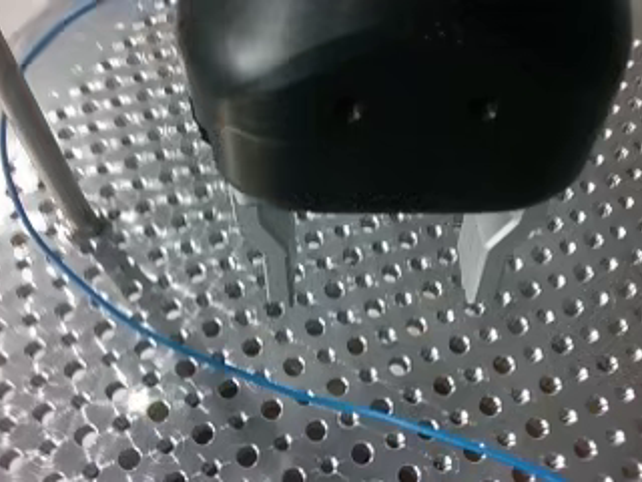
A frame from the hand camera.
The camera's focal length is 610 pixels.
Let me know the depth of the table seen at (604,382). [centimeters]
about 25.4 cm
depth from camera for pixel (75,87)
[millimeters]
about 334 mm
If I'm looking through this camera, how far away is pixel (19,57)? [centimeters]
about 34.6 cm
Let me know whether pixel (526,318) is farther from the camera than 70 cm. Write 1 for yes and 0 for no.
0
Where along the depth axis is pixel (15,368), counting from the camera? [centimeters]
about 25.3 cm
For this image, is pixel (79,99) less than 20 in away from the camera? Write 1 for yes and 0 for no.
1
